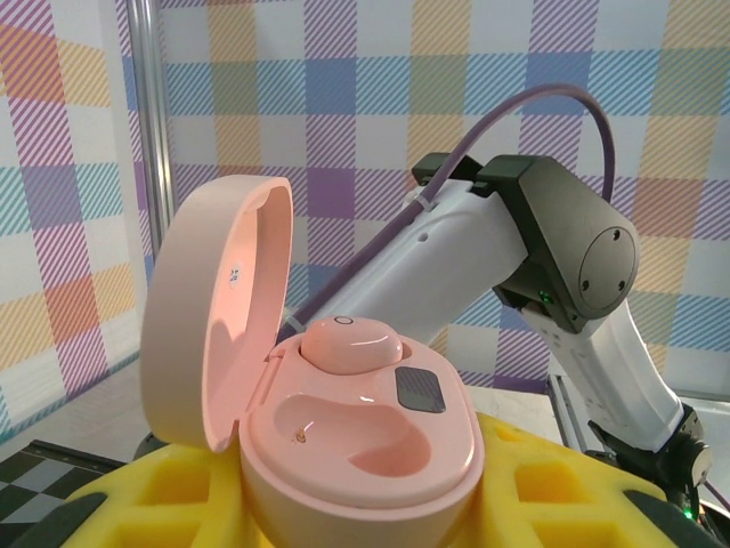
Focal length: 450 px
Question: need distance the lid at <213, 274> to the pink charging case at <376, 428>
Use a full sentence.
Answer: A straight line from the lid at <213, 274> to the pink charging case at <376, 428> would be 0.037 m long.

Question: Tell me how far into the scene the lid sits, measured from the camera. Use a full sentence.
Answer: From the viewpoint of this photo, the lid is 0.056 m away.

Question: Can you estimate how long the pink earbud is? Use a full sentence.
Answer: In real life, the pink earbud is about 0.021 m long.

